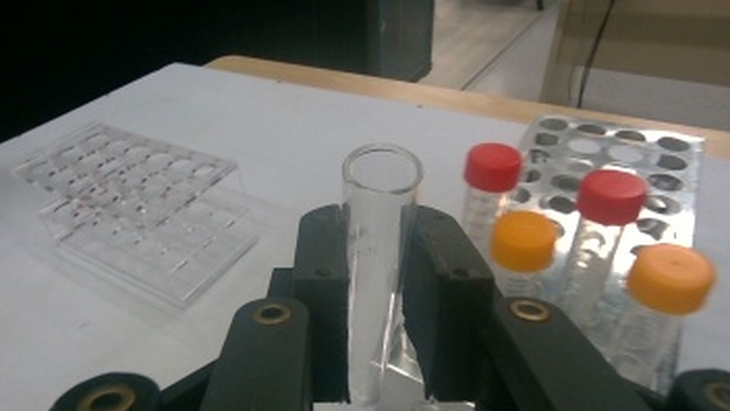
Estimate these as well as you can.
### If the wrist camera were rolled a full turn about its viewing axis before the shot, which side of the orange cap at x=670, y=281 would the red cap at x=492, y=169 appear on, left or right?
left

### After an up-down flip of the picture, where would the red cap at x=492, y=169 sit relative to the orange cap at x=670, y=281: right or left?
left

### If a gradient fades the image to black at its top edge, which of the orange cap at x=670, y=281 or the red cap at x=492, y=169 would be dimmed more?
the red cap

